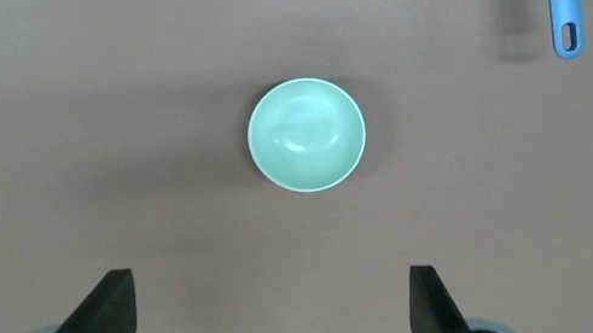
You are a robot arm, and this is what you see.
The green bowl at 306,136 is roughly 13.9 centimeters across.
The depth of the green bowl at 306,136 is 58.7 centimeters.
